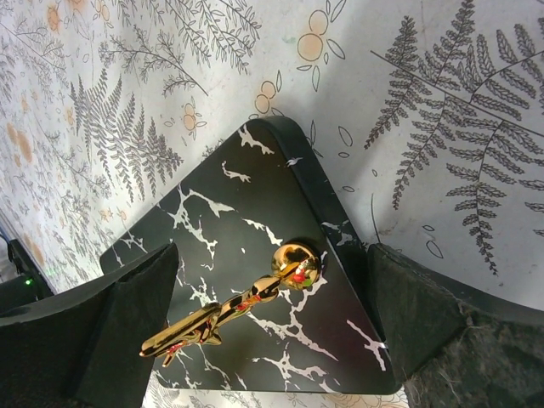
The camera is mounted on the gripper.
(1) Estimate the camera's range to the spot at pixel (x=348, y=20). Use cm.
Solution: It's about 12.9cm away.
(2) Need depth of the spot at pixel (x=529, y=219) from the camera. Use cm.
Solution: Roughly 11.2cm.
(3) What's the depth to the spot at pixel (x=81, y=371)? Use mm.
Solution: Around 75mm.
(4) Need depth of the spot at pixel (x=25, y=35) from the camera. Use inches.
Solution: Depth: 12.6in.
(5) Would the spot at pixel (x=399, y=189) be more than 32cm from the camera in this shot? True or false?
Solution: False.
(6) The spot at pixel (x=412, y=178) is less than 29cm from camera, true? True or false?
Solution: True.
